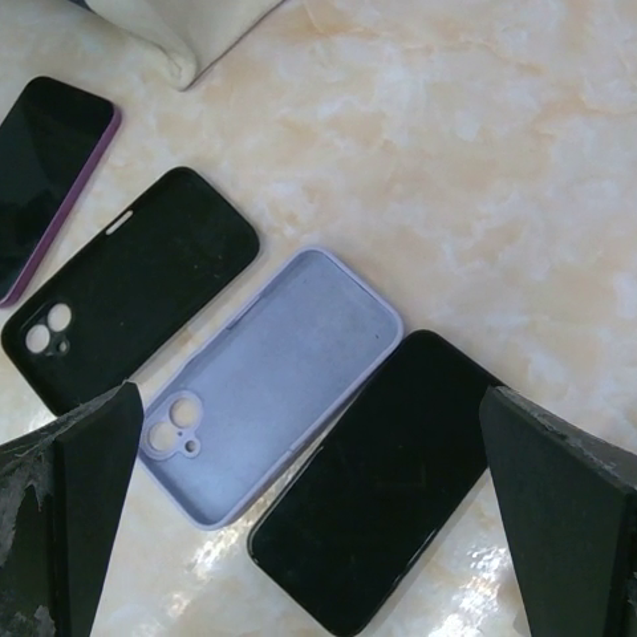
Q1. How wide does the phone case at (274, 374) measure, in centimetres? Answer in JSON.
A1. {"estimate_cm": 7.7}

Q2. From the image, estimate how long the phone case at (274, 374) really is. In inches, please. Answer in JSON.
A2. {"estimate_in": 6.1}

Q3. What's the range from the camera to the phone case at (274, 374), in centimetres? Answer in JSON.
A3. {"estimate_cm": 30.9}

